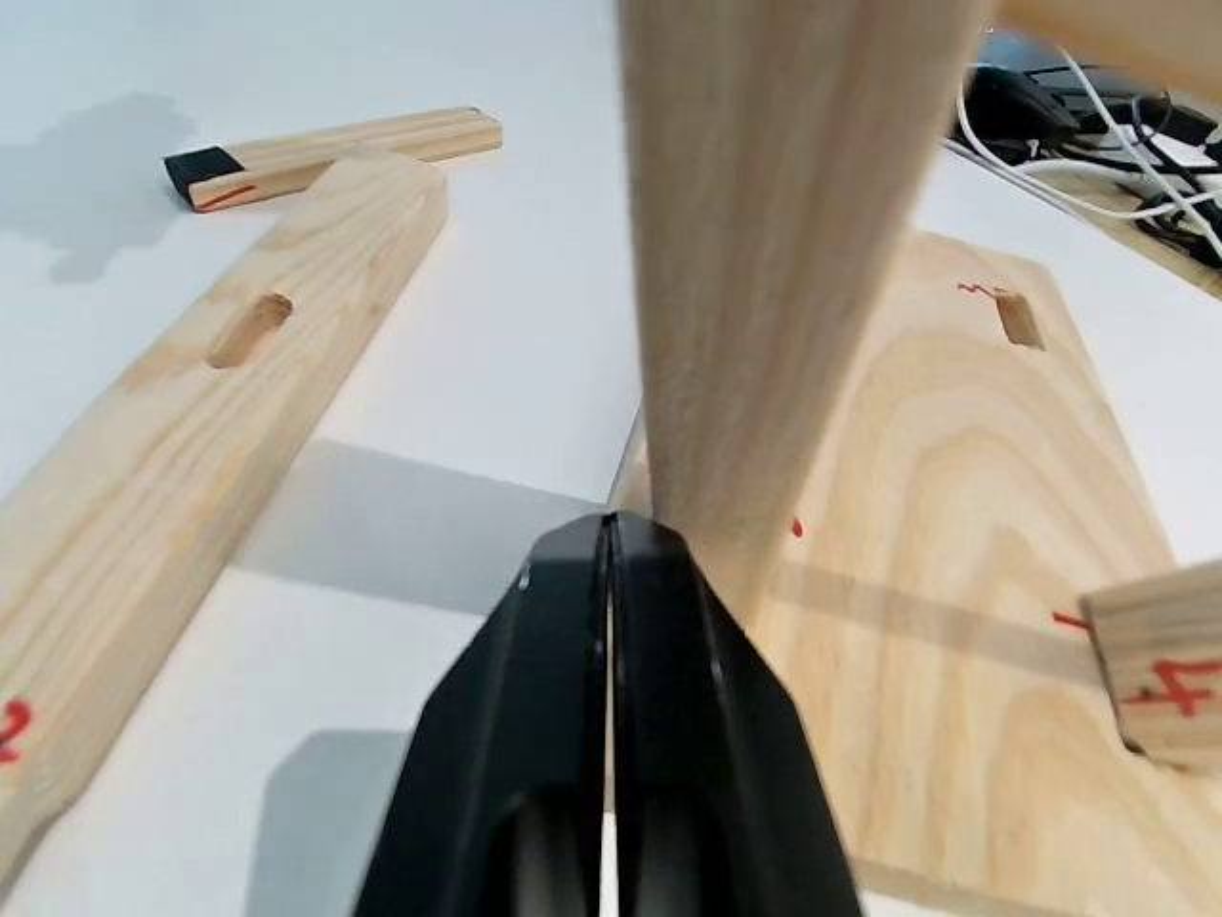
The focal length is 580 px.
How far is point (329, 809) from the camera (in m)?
0.107
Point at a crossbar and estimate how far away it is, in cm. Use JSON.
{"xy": [1154, 660], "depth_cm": 12.5}
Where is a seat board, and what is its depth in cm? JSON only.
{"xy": [957, 438], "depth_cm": 16.8}
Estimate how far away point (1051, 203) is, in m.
0.352
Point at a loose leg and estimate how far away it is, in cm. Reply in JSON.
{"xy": [170, 438], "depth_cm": 13.2}
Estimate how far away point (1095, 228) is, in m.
0.330
